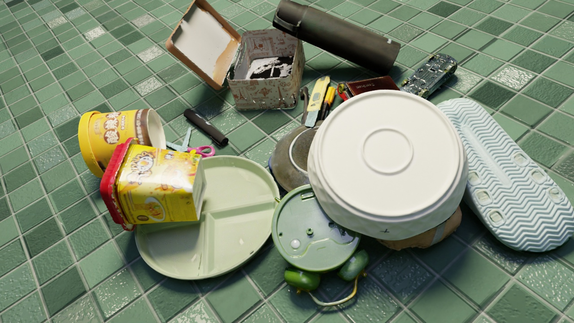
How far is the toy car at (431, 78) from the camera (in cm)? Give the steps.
Opposite edges: (410, 93), (450, 56)
Actual size ≈ 10.2 cm
Size in the image = √((450 - 410)² + (93 - 56)²) = 54 px
Focal length ≈ 410 px
Depth = focal length × actual size / size in the image = 410 × 10.2 / 54 = 77.4 cm
